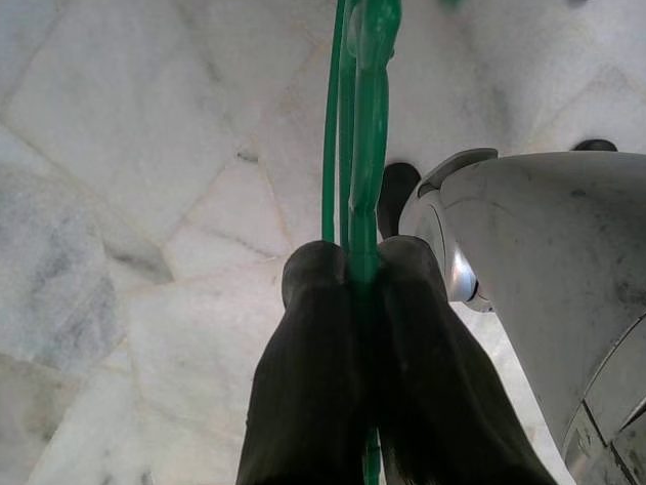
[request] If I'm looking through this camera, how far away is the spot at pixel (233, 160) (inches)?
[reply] The spot at pixel (233, 160) sits about 23.8 in away.
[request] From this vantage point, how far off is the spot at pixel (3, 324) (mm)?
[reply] About 690 mm from the camera.
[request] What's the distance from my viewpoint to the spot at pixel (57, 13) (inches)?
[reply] The spot at pixel (57, 13) sits about 22.8 in away.
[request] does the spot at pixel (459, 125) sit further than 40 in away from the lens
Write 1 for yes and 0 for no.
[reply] 0
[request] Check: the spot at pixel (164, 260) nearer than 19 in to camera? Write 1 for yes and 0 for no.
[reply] 0
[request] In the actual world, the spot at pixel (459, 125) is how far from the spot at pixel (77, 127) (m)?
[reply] I get 0.560 m.
